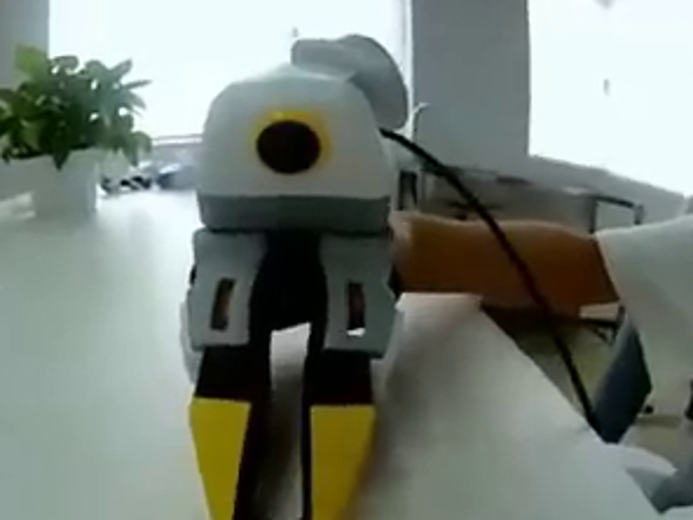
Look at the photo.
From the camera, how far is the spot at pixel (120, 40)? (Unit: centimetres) Roughly 204.7 cm.
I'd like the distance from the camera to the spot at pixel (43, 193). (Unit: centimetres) Somewhere near 82.2 cm.
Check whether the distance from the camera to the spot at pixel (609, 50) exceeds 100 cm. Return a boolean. true
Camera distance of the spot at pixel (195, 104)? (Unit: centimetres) 218.5 cm from the camera.
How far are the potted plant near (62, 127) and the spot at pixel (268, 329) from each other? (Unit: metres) Just about 0.830 m.
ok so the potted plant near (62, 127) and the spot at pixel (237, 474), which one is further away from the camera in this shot The potted plant near (62, 127), I'd say.
